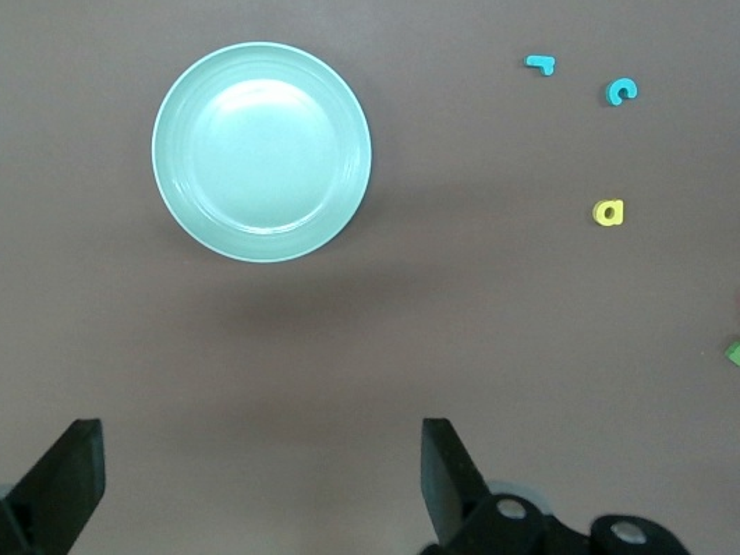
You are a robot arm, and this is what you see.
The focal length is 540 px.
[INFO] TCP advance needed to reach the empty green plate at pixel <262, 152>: 34.9 centimetres.
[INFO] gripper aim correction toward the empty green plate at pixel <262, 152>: Left: 2.4 centimetres and up: 10.1 centimetres.
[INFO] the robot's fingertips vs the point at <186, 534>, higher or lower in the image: Higher.
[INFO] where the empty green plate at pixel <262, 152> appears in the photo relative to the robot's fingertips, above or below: Above.
